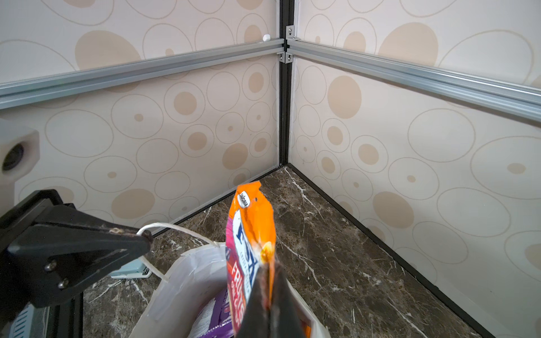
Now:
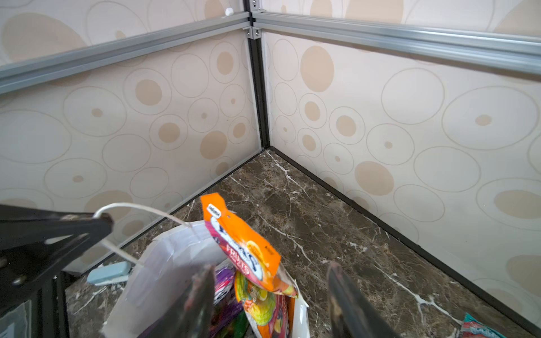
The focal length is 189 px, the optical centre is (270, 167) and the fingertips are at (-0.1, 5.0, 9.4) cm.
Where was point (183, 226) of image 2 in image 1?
[211, 245]
